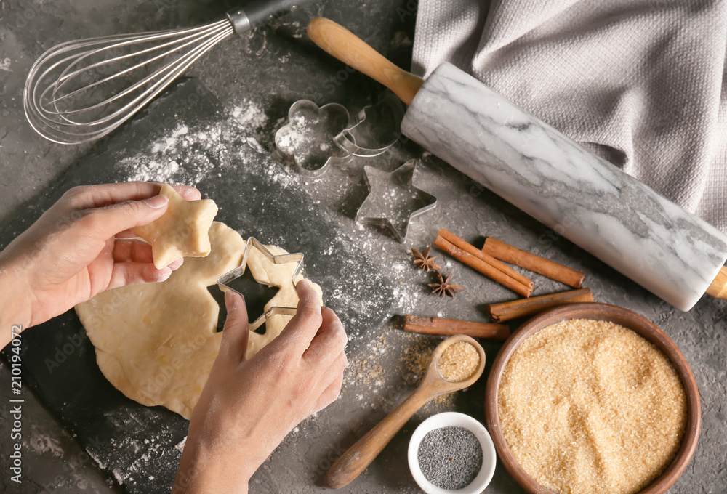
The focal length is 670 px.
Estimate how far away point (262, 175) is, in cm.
51.2
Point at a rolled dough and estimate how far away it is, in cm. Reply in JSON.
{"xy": [178, 325], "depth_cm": 46.8}
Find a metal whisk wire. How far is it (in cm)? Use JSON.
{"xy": [89, 59], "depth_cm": 52.6}
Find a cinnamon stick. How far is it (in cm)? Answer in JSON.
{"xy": [536, 304], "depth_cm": 51.6}
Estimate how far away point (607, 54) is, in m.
0.514
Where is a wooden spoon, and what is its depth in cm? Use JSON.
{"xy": [399, 418], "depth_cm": 48.5}
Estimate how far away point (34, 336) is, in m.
0.482
